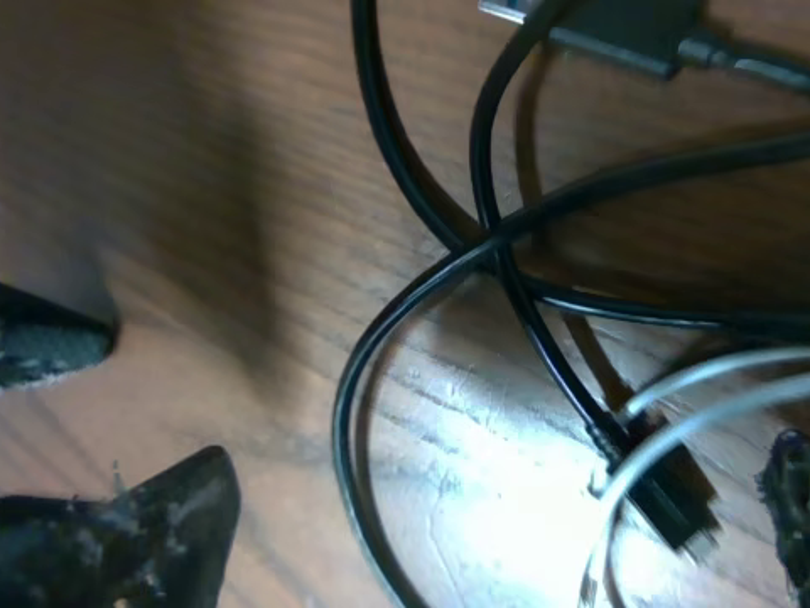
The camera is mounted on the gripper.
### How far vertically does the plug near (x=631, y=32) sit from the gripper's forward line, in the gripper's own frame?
Up by 74 mm.

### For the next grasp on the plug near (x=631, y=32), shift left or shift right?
Right.

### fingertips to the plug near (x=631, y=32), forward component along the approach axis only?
40 mm.

